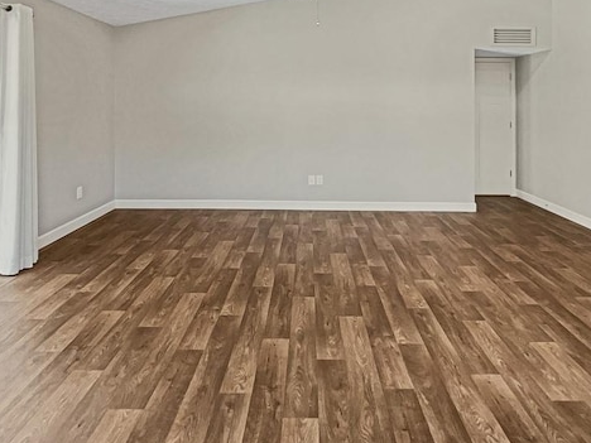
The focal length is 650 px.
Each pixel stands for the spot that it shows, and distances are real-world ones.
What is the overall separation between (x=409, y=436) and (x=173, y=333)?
172 centimetres

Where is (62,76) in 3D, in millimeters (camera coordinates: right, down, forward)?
(-2399, -1495, 6791)

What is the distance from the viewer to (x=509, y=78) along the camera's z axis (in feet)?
30.8

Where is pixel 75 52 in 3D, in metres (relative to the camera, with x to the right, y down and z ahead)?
(-2.39, -1.84, 7.16)

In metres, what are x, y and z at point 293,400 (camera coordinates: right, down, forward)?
(-0.01, 0.80, 2.87)

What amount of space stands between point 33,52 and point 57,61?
102cm

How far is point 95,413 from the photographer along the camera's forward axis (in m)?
2.76

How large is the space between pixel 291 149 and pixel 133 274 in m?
3.81

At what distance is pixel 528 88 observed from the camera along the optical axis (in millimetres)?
8900

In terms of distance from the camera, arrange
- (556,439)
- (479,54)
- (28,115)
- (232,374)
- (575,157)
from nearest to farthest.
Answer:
1. (556,439)
2. (232,374)
3. (28,115)
4. (575,157)
5. (479,54)

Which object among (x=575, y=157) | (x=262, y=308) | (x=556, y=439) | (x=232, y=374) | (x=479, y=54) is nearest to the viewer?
(x=556, y=439)

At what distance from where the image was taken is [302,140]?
852 centimetres

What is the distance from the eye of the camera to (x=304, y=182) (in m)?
8.57

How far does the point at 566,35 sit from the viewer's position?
25.1 ft

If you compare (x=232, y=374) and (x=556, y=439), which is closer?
(x=556, y=439)

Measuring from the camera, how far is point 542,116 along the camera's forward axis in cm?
842

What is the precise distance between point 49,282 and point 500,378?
343cm

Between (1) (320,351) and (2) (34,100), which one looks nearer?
(1) (320,351)

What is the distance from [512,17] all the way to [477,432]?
685 cm

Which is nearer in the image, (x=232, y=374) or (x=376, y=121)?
(x=232, y=374)

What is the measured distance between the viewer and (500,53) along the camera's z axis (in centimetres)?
875

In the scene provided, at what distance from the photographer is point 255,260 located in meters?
5.69

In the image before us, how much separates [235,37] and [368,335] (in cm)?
572
